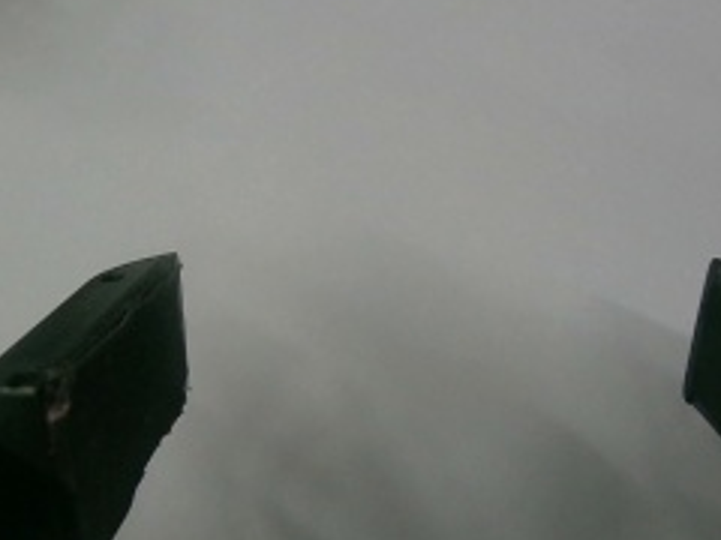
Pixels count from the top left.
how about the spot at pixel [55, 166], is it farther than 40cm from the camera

no

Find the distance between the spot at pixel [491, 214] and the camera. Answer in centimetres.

16.3

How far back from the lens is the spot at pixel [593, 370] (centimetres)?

13.5

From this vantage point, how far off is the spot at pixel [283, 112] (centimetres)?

19.3

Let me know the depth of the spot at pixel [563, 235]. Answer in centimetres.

15.8

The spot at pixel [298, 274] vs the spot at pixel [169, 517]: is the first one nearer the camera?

no

